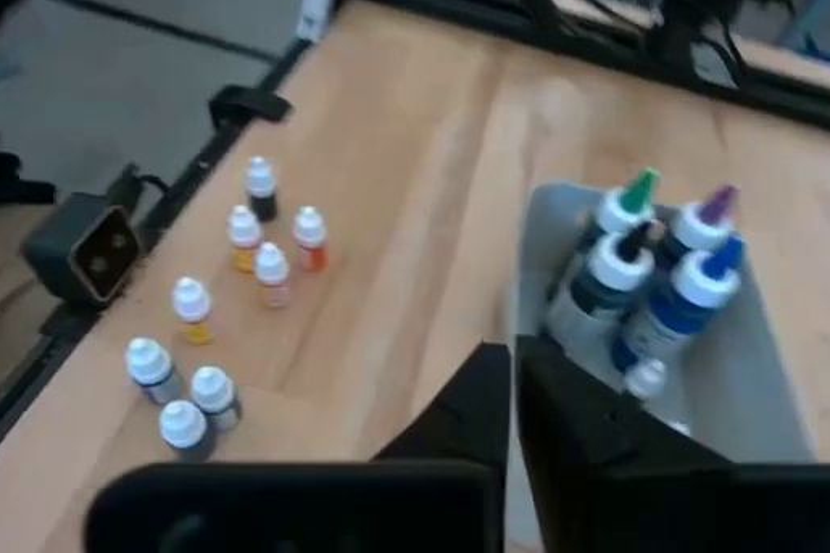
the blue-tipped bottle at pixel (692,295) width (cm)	3.1
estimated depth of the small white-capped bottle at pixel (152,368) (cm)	24.6
